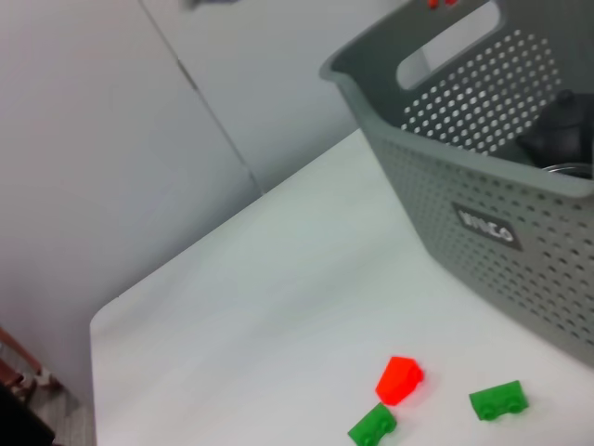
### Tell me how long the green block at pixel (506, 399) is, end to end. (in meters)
0.030 m

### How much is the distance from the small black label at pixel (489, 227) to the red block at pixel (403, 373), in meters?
0.128 m

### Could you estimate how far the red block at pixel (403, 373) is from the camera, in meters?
0.395 m

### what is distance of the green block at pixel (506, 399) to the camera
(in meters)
0.345 m

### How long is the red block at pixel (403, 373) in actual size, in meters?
0.037 m

